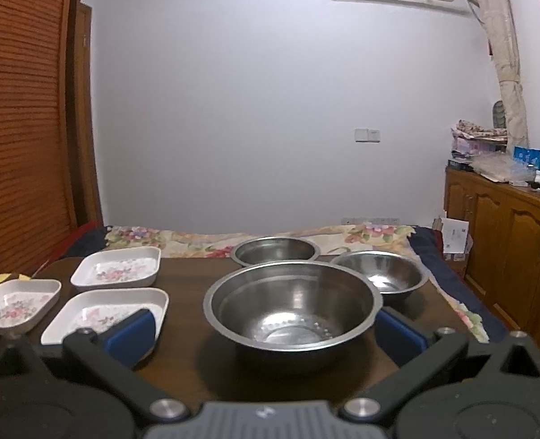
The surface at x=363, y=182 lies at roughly 2180 mm from the camera.
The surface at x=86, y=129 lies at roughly 2075 mm from the camera.
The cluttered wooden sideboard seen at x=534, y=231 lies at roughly 1114 mm from the camera.
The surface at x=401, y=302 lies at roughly 373 mm from the camera.
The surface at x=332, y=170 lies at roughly 2176 mm from the camera.
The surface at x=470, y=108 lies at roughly 1960 mm from the camera.
